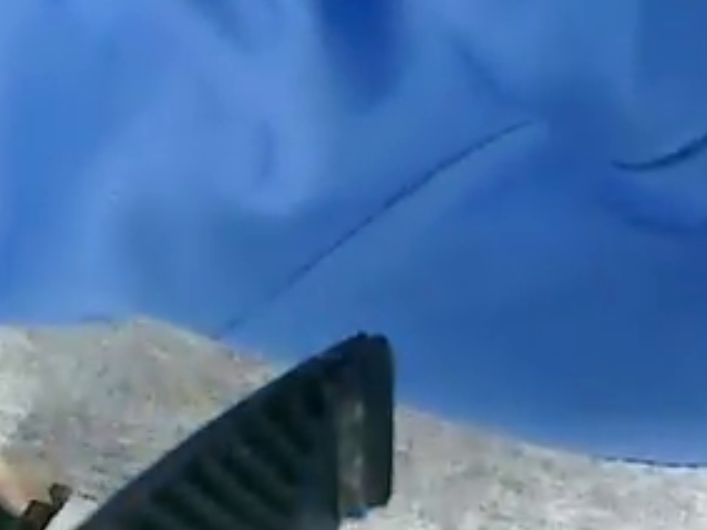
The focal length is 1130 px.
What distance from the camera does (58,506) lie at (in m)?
0.260

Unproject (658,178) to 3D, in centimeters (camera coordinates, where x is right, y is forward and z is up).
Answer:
(4.0, 14.7, 1.1)

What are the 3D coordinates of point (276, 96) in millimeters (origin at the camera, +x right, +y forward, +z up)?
(-11, 156, 23)

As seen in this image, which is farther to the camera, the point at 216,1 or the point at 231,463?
the point at 216,1

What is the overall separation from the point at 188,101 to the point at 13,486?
12.9 cm

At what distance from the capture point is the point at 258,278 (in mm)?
187

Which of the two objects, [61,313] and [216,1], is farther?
[61,313]

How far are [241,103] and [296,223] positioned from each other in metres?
0.023

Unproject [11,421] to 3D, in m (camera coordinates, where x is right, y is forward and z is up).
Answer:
(-0.069, 0.241, -0.031)

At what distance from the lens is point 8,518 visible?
0.879 ft

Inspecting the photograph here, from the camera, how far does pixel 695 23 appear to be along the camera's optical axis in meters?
0.130

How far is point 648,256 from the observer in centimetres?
15.7

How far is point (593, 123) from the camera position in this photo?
14.4 centimetres

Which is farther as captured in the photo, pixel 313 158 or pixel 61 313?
pixel 61 313

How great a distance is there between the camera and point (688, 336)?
0.539 ft

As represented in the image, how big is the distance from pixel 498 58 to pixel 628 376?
0.059 m

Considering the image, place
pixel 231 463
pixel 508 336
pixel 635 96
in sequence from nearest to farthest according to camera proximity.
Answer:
pixel 231 463, pixel 635 96, pixel 508 336

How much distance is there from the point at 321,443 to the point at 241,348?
8.4 cm

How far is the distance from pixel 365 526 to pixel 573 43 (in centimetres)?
12.4

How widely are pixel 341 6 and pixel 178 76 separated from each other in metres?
0.029

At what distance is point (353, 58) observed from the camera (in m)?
0.149

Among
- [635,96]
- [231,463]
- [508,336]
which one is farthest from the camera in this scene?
[508,336]

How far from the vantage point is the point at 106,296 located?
20.2 cm
